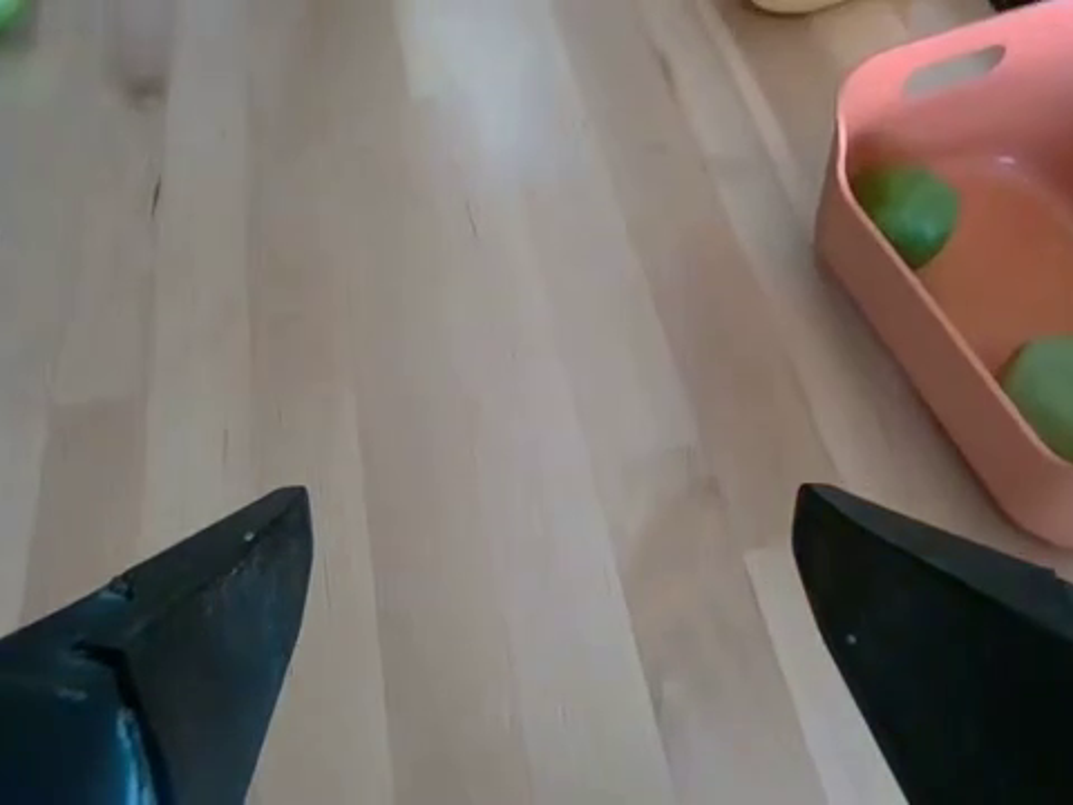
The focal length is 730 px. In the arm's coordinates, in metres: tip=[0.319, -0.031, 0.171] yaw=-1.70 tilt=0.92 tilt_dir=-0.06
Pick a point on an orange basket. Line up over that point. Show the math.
Orange basket: pixel (1056, 135)
Going straight down, the gripper lands at: (554, 707)
Error right in the image ≈ 0.237 m
Error up in the image ≈ 0.231 m
Image right, in the arm's axes = (cos(yaw), sin(yaw)) = (cos(-1.70), sin(-1.70)) = (-0.129, -0.992)
Image up, in the arm's axes = (-sin(yaw), cos(yaw)) = (0.992, -0.129)
Move = error right × image right + error up × image up = 0.237 × (-0.129, -0.992) + 0.231 × (0.992, -0.129) = (0.199, -0.265) m
New position = tip + move = (0.319, -0.031) + (0.199, -0.265) = (0.518, -0.296) m
Length of the move = √(0.199² + (-0.265)²) = 0.331 m
Already lined up (within 0.02 m)? 0.331 ≥ 0.02, so no
